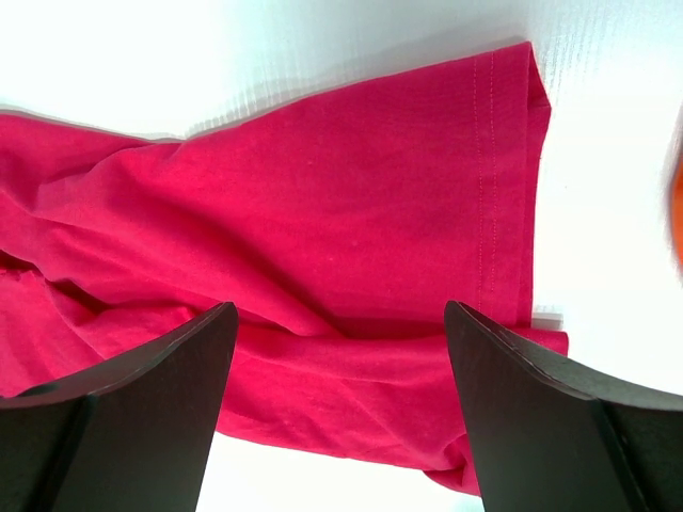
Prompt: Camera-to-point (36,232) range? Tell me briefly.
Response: From where the picture was taken, point (36,232) is about 28 cm away.

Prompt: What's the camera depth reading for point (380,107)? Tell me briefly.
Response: The z-distance from the camera to point (380,107) is 20 cm.

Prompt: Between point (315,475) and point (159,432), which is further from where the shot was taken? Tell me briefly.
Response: Between point (315,475) and point (159,432), the one that lies farther from the camera is point (315,475).

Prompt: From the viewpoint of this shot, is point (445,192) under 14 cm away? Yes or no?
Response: No

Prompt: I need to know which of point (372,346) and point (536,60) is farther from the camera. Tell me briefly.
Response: Between point (372,346) and point (536,60), the greater distance from the camera belongs to point (372,346).

